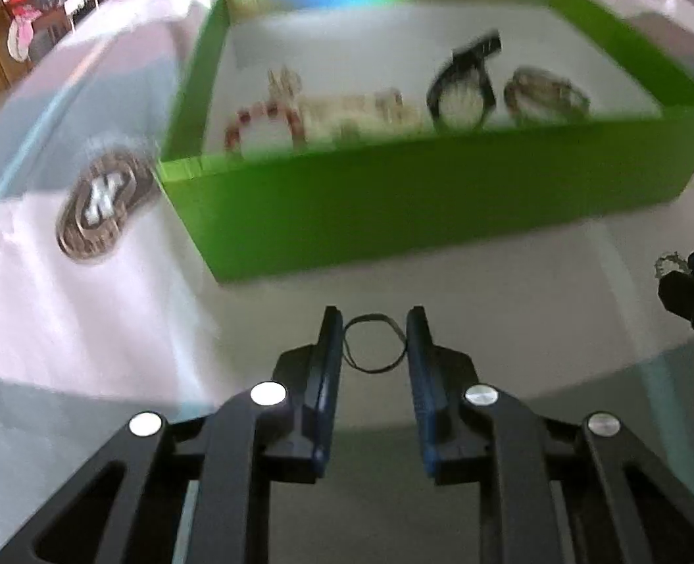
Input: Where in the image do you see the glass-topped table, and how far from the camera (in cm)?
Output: Not in view
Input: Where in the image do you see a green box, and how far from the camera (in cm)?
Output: (437,187), 15.2 cm
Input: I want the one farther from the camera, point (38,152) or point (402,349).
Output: point (38,152)
